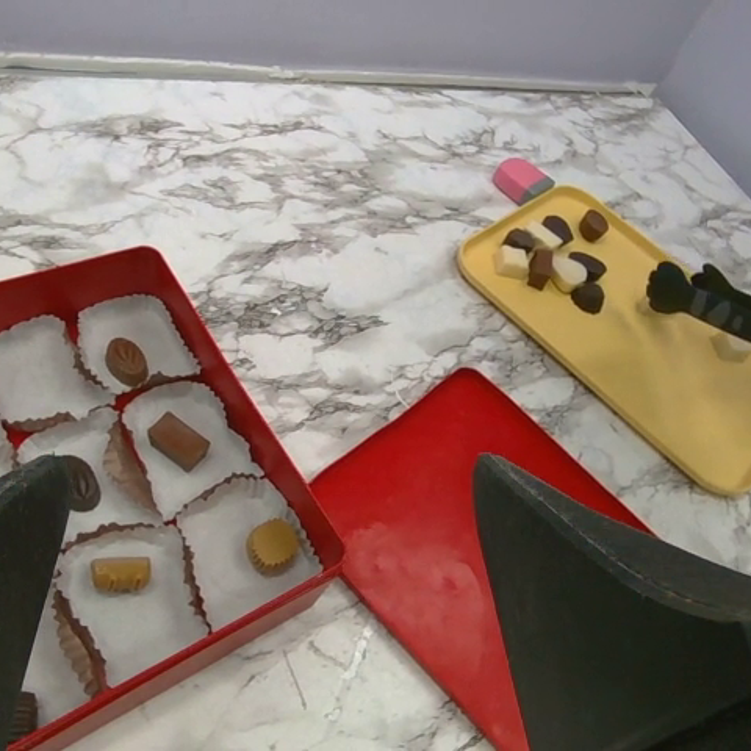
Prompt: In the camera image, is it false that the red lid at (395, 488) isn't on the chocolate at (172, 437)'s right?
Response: Yes

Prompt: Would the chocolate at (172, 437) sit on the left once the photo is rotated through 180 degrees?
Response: No

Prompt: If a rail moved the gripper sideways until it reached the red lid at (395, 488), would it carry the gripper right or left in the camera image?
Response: Right

